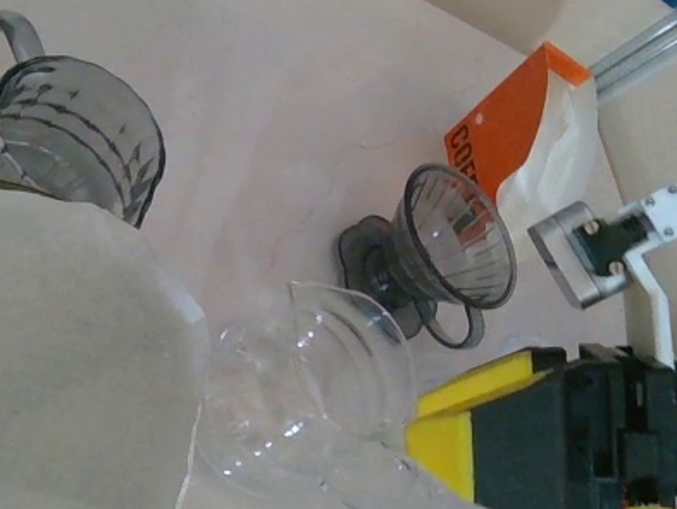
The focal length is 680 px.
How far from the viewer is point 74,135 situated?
328 mm

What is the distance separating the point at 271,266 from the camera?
44.6 cm

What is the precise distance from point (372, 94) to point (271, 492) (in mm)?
365

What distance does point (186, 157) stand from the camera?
437 millimetres

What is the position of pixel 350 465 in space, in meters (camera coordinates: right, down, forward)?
(0.007, 0.132, 0.421)

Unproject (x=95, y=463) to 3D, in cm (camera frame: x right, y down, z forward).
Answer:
(-6.5, 5.6, 17.3)

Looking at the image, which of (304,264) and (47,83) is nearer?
(47,83)

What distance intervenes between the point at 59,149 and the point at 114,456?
0.215 meters

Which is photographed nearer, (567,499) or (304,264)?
(567,499)

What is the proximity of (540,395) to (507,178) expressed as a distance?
33.6 centimetres

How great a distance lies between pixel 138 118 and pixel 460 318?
33.4 centimetres

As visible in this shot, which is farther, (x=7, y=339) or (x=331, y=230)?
(x=331, y=230)

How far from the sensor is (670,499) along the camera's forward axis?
251 millimetres

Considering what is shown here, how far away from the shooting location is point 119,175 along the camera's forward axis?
319 mm

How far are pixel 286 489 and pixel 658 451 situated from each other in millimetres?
206

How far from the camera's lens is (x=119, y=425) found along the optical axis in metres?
0.177

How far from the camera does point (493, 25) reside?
83.3 cm

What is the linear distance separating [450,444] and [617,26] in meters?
0.773

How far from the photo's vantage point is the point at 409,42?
2.255ft

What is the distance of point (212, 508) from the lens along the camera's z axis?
34.8cm

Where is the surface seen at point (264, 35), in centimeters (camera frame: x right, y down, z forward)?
(-6.0, -17.3, 54.2)

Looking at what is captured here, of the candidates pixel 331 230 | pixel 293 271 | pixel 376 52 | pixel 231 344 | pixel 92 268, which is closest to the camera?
pixel 92 268

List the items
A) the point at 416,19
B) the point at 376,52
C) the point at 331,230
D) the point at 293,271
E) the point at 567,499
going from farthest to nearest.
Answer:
1. the point at 416,19
2. the point at 376,52
3. the point at 331,230
4. the point at 293,271
5. the point at 567,499
